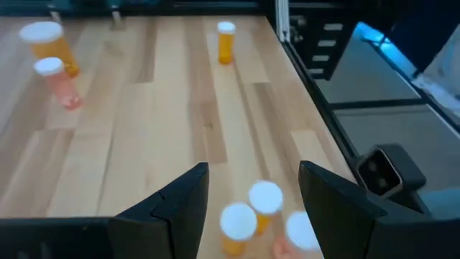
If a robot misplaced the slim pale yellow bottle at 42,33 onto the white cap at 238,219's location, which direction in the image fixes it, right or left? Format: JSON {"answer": "left"}
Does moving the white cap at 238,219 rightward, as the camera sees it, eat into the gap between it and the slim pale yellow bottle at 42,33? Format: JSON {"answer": "no"}
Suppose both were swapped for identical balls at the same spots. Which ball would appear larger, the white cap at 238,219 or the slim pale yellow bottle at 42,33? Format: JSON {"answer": "the white cap"}
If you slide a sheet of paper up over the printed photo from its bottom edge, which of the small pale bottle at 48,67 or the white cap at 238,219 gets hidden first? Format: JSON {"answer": "the white cap"}
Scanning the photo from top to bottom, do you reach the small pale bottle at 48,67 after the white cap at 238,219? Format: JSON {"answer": "no"}
